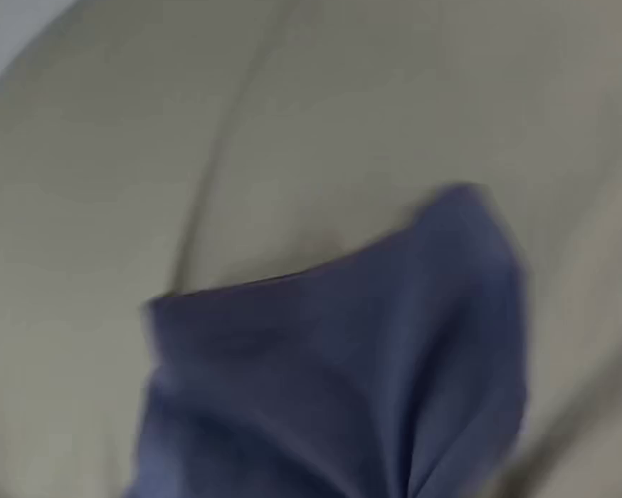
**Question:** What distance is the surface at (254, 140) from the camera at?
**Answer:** 18.3 cm

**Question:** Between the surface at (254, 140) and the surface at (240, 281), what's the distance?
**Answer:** 6.8 cm

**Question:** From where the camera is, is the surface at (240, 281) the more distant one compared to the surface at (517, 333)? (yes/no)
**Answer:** Yes

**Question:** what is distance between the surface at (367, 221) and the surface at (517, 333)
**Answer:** 6.4 cm

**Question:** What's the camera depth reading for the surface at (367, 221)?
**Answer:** 14.1 cm

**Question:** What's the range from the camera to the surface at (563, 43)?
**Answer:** 14.9 cm

